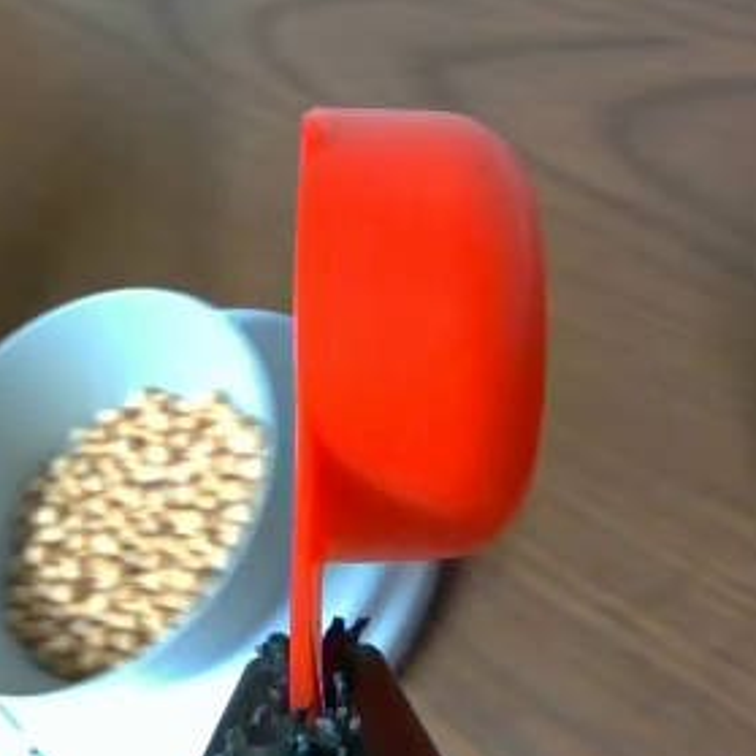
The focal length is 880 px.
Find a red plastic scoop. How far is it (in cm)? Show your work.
Pixel: (421, 261)
Edges: (295, 408), (539, 411)
Size in the image = sqrt((539 - 295)^2 + (411 - 408)^2) = 244 px
Real size ≈ 2.8 cm
Depth = focal length * real size / size in the image = 880 * 2.8 / 244 = 10.1 cm
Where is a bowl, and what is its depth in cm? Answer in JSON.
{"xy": [120, 342], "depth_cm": 27.2}
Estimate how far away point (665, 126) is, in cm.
31.6
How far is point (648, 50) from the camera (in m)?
0.336
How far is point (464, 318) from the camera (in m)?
0.097
